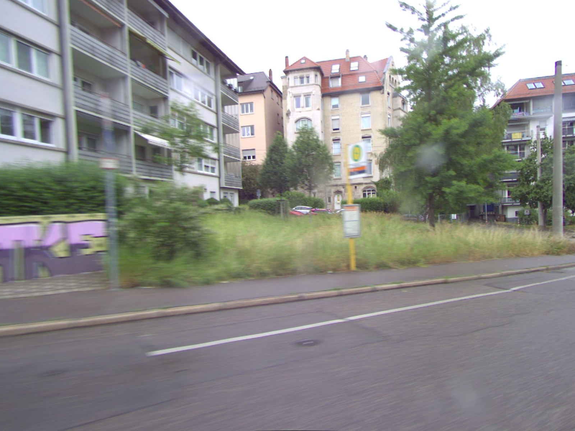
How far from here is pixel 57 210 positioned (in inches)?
311

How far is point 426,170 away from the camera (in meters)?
17.0

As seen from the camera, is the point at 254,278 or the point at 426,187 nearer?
the point at 254,278

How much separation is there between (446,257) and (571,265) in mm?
4482

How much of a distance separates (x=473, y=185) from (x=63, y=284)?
1464cm

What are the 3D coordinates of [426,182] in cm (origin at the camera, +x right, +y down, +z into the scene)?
(668, -152, 1676)

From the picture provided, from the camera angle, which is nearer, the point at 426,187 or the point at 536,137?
the point at 426,187

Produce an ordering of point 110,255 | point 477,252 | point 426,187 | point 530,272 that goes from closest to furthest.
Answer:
1. point 110,255
2. point 530,272
3. point 477,252
4. point 426,187

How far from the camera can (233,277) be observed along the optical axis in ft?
27.0

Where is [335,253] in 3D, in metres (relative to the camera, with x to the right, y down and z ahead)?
(1.37, 1.02, 9.96)

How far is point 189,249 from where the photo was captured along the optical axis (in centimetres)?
895

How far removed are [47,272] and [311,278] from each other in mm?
5913

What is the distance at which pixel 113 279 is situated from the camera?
7062 mm

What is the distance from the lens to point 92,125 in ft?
67.2

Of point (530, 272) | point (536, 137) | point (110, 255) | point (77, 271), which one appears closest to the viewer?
point (110, 255)

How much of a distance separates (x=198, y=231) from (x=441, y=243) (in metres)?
8.44

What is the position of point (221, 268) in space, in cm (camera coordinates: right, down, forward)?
(-152, 118, 827)

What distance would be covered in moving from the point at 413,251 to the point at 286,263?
4.74 meters

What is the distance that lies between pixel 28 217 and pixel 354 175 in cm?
735

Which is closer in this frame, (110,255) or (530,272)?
(110,255)

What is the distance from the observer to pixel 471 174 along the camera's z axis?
16244 millimetres

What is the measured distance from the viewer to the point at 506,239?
14.6 m

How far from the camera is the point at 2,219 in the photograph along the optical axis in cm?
699
